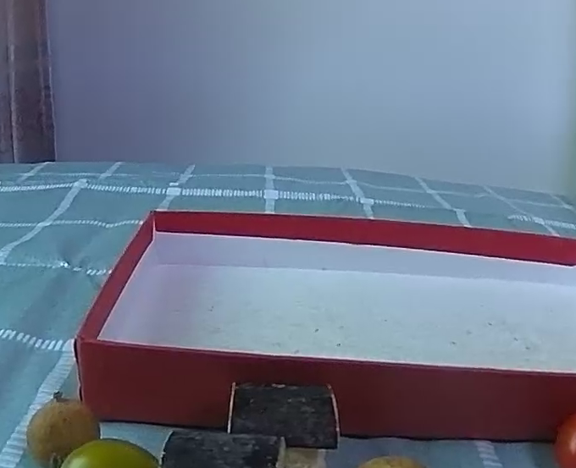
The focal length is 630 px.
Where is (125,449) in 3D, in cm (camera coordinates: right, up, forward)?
(-4.4, -5.8, 16.0)

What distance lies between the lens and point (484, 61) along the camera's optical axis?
3.659 feet

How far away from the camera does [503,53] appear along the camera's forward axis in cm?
110.2

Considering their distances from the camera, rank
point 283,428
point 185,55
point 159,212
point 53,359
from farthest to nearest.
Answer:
point 185,55, point 159,212, point 53,359, point 283,428

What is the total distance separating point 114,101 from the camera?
1307mm

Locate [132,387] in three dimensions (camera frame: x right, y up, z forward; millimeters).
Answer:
(-54, -53, 212)

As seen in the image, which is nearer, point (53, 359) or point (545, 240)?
point (53, 359)

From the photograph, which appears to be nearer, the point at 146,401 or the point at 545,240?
the point at 146,401

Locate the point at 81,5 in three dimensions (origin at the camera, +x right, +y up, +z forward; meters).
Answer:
(-0.423, 0.513, 1.263)

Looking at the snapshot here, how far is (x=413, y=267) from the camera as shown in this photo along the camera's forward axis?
0.395 metres

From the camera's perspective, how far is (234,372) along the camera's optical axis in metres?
0.209

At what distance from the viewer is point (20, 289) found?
335 millimetres

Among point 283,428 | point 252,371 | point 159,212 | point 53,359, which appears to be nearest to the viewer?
point 283,428

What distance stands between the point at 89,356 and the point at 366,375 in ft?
0.318

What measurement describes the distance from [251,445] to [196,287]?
19.1cm

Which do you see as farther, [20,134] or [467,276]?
[20,134]

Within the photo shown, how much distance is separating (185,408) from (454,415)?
0.099 meters

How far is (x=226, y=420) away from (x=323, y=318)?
0.116 meters

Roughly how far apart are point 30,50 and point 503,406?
4.349 ft

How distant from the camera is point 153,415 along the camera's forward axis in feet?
0.708

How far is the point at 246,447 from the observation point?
0.538 ft

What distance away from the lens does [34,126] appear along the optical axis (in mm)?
1321

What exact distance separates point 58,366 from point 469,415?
6.79 inches
